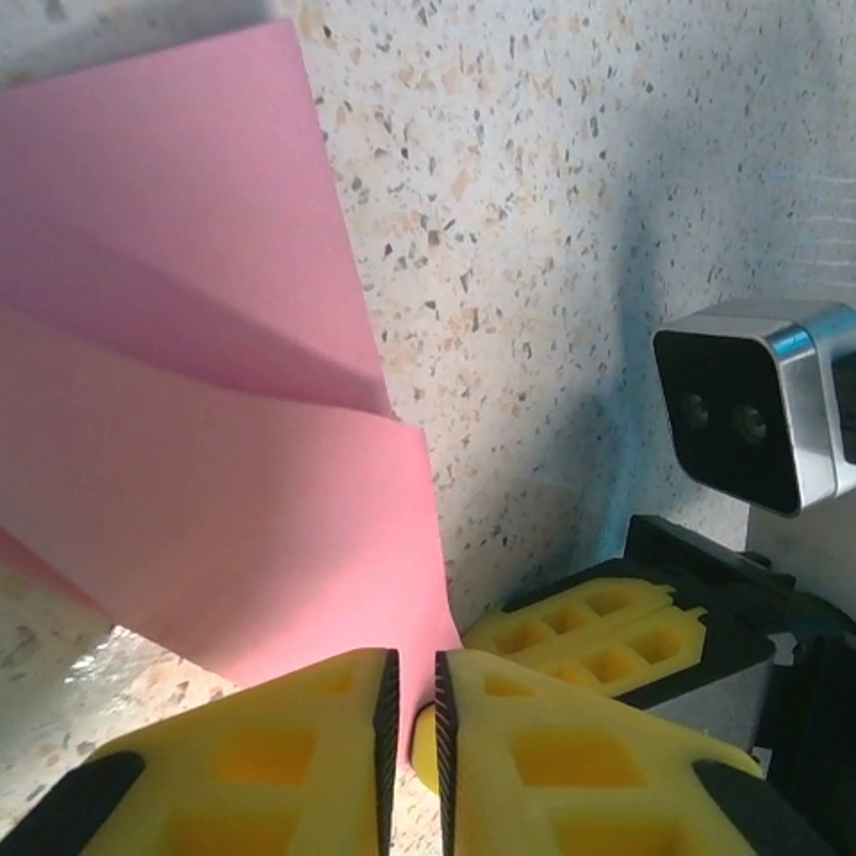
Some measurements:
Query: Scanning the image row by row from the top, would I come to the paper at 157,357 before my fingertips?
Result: Yes
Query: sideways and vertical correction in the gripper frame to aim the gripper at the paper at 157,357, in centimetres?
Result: 3.3 cm to the left; 4.1 cm up
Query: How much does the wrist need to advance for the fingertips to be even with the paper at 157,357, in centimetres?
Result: About 1.4 cm
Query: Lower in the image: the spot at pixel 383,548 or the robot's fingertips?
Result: The robot's fingertips
